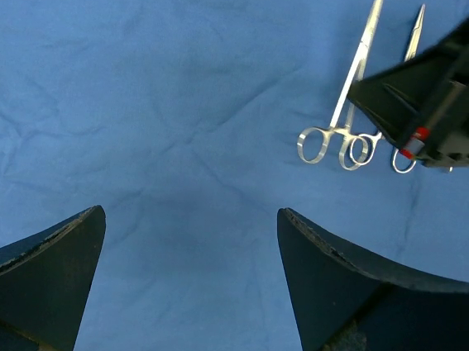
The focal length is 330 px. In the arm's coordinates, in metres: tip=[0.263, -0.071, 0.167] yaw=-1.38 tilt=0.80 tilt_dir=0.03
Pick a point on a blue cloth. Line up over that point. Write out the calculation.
Blue cloth: at (151, 97)
Where the gripper would land: (172, 179)
Offset right in the picture ≈ -0.019 m
Offset up in the picture ≈ 0.073 m
Picture right, in the arm's axes = (cos(yaw), sin(yaw)) = (cos(-1.38), sin(-1.38)) = (0.190, -0.982)
Picture up, in the arm's axes = (-sin(yaw), cos(yaw)) = (0.982, 0.190)
Move = offset right × picture right + offset up × picture up = -0.019 × (0.190, -0.982) + 0.073 × (0.982, 0.190) = (0.068, 0.033) m
Target = tip + move = (0.263, -0.071) + (0.068, 0.033) = (0.331, -0.038) m
Distance to move = √(0.068² + 0.033²) = 0.076 m
Lined up before the move (within 0.02 m)? 0.076 ≥ 0.02, so no
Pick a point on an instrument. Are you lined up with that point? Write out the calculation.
Instrument: at (356, 73)
Where the gripper would land: (172, 179)
Offset right in the picture ≈ 0.172 m
Offset up in the picture ≈ 0.100 m
Picture right, in the arm's axes = (cos(yaw), sin(yaw)) = (cos(-1.38), sin(-1.38)) = (0.190, -0.982)
Picture up, in the arm's axes = (-sin(yaw), cos(yaw)) = (0.982, 0.190)
Move = offset right × picture right + offset up × picture up = 0.172 × (0.190, -0.982) + 0.100 × (0.982, 0.190) = (0.131, -0.150) m
Target = tip + move = (0.263, -0.071) + (0.131, -0.150) = (0.394, -0.221) m
Distance to move = √(0.131² + (-0.150)²) = 0.199 m
Lined up (within 0.02 m)? 0.199 ≥ 0.02, so no
